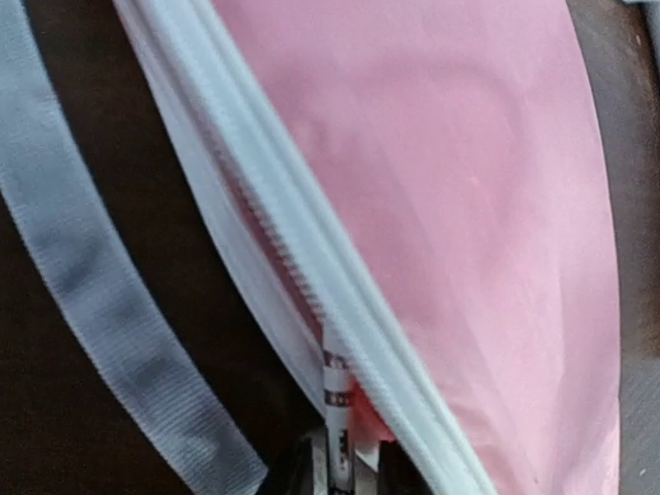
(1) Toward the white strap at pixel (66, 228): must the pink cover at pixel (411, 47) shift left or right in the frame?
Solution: left
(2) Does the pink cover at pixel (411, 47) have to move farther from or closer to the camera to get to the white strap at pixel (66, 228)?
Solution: closer
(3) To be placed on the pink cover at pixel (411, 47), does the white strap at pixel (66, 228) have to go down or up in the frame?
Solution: up
